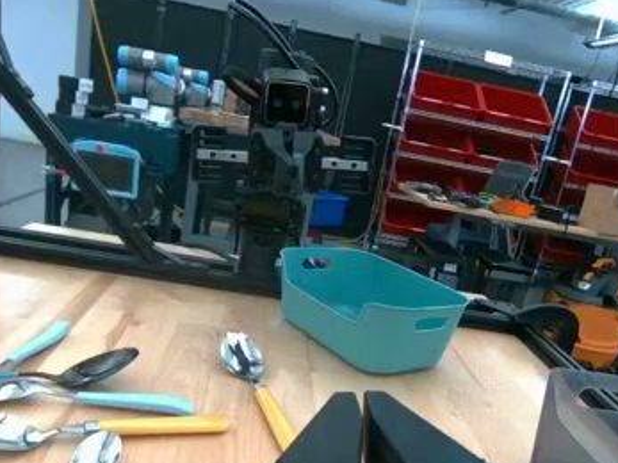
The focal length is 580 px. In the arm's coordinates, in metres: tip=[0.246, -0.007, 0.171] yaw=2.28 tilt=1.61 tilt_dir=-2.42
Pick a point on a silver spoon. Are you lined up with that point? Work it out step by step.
Silver spoon: at (95, 460)
Spot straight below the gripper: below the image
Offset right in the image ≈ -0.116 m
Offset up in the image ≈ 0.217 m
Image right, in the arm's axes = (cos(yaw), sin(yaw)) = (cos(2.28), sin(2.28)) = (-0.651, 0.759)
Image up, in the arm's axes = (-sin(yaw), cos(yaw)) = (-0.759, -0.651)
Move = offset right · image right + offset up · image up = -0.116 · (-0.651, 0.759) + 0.217 · (-0.759, -0.651) = (-0.089, -0.229) m
Goal = tip + move = (0.246, -0.007) + (-0.089, -0.229) = (0.157, -0.236) m
Distance to move = √((-0.089)² + (-0.229)²) = 0.246 m
Lined up (within 0.02 m)? 0.246 ≥ 0.02, so no
